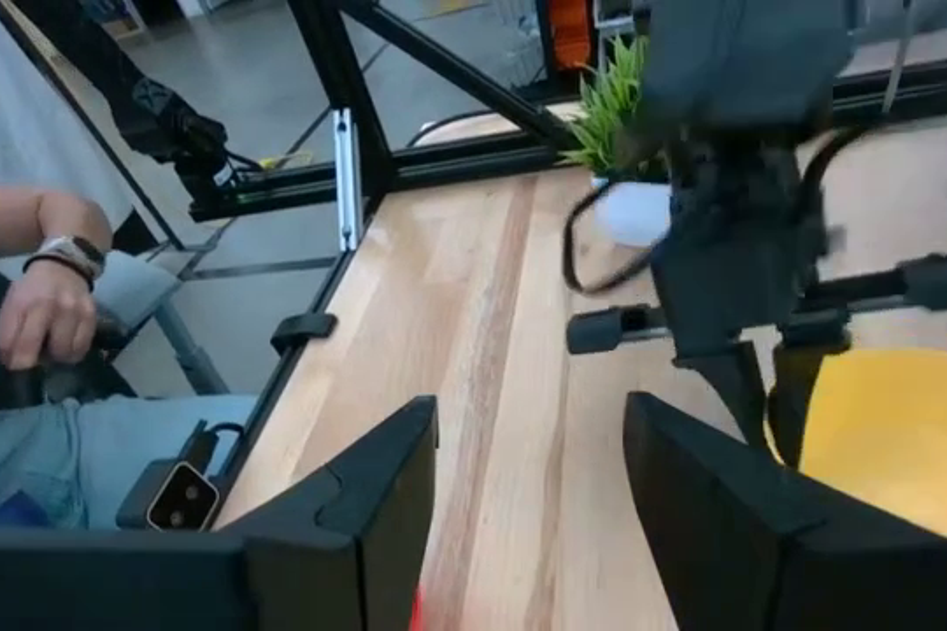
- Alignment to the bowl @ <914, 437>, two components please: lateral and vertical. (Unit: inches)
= right: 8; down: 4
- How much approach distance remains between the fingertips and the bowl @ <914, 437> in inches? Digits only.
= 6
